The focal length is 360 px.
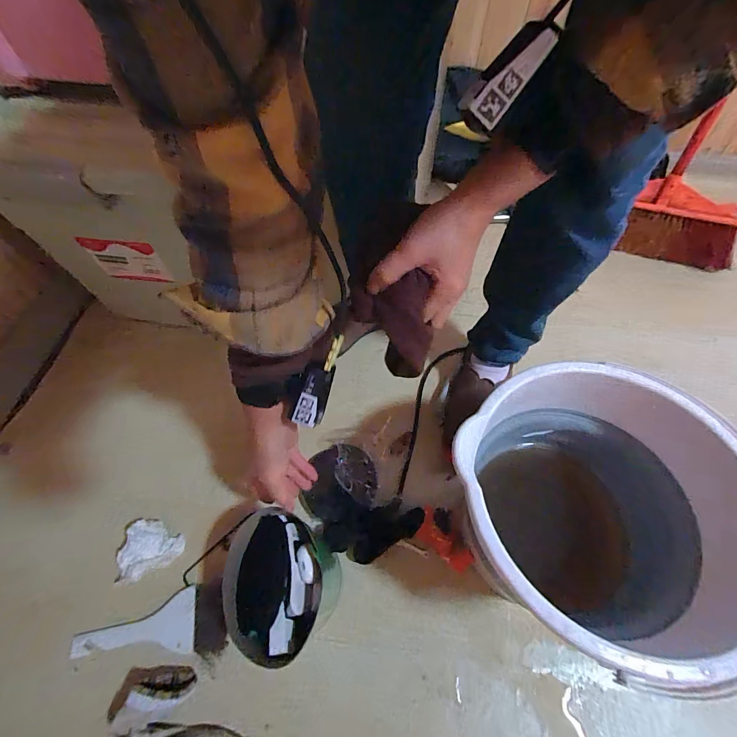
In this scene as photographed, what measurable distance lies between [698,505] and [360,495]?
0.391 metres

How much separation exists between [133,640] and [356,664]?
27.6cm

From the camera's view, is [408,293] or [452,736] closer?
[408,293]

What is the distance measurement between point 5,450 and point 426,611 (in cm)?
74.3

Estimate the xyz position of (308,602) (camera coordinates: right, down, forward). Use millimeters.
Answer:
(-71, 277, 427)

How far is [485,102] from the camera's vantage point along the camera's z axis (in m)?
0.253

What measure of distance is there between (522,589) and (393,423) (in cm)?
35.9

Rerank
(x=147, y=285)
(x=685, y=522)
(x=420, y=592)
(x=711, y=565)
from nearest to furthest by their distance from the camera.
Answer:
1. (x=711, y=565)
2. (x=685, y=522)
3. (x=420, y=592)
4. (x=147, y=285)

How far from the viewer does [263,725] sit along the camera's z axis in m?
0.421

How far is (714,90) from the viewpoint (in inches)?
8.06

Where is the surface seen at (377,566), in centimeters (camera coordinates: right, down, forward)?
(1.2, 27.3, 49.9)

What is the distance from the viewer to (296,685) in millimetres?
437

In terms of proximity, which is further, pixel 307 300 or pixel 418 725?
pixel 418 725

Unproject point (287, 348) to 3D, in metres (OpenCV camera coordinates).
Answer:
(-0.067, -0.017, 0.302)

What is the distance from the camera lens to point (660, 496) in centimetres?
41.5

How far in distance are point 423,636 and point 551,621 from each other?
0.851ft

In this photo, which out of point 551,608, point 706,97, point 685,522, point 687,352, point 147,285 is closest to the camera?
point 706,97

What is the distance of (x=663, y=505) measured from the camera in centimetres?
40.9

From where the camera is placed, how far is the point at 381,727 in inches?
16.26

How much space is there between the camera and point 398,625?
1.549 ft

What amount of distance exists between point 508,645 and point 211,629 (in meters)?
0.380

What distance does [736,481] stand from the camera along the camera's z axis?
1.121ft

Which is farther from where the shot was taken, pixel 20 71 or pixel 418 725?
pixel 20 71
